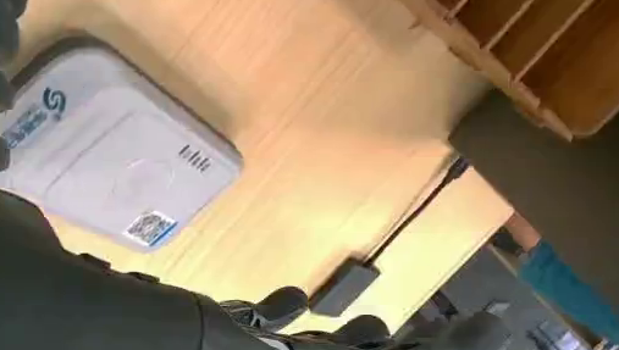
Query: Say whether point (195,199) sits closer to the lens than the white card reader at (110,146) does.
Result: no
Query: Does point (556,222) lie farther from the camera than point (390,196)?
Result: no
Query: What distance is point (164,72) from the camera at? Measure in centimetres. Reply in plain English.
Result: 29.1 centimeters, roughly.
Query: Which is closer to the camera if you compare point (463,21) and point (274,49)? Reply in plain English.
Result: Point (463,21).
